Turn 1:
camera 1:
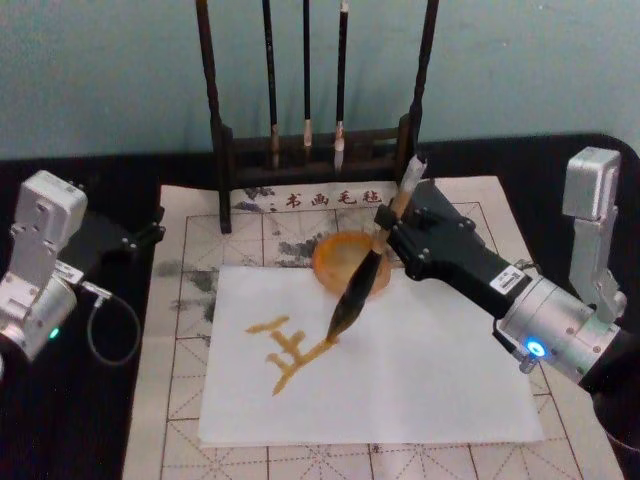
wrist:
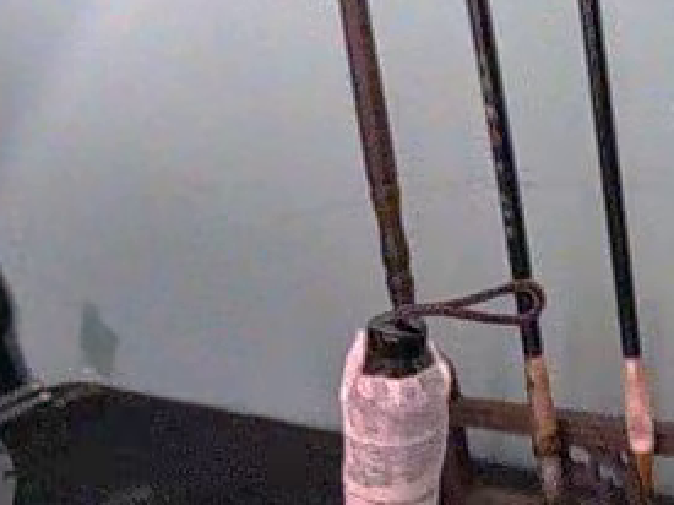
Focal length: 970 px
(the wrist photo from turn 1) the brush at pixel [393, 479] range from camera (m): 0.12
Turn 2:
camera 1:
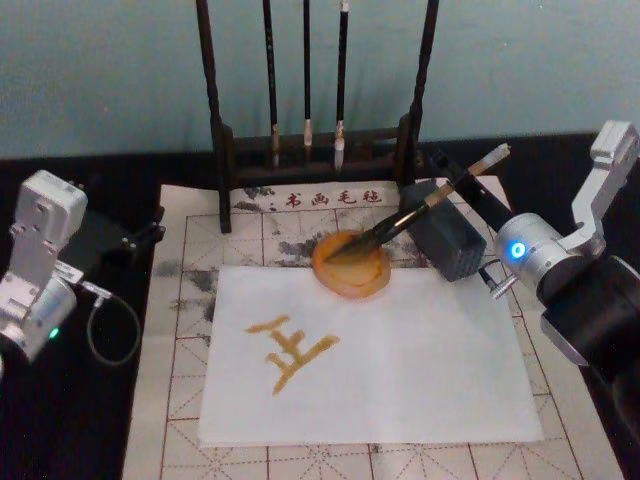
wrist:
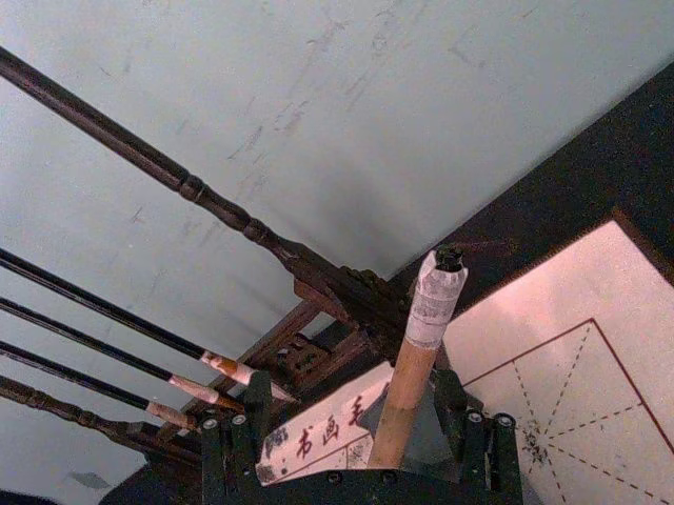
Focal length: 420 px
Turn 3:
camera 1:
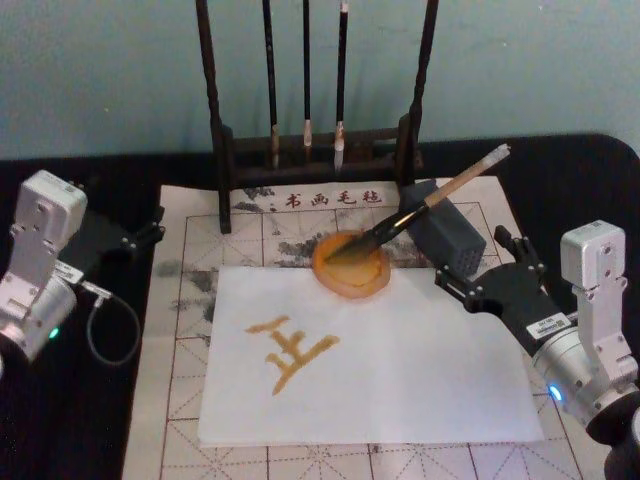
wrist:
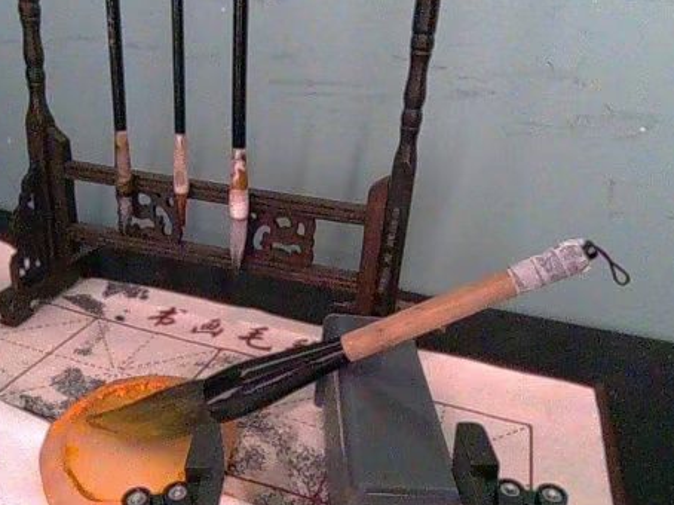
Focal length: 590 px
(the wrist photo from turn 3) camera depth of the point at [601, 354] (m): 0.43
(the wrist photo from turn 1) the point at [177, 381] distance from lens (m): 0.83
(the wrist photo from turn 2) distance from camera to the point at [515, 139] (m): 0.32
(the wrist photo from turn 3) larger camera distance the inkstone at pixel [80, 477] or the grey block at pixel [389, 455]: inkstone
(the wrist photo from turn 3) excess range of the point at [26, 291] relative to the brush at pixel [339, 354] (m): 0.13
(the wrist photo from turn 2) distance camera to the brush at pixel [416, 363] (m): 0.16
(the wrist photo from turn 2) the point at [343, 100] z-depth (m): 0.30
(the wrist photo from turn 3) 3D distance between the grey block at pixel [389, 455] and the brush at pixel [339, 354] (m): 0.06
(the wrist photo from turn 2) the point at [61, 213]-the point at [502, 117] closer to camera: point at [502, 117]
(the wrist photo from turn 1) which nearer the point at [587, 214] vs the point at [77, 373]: point at [587, 214]
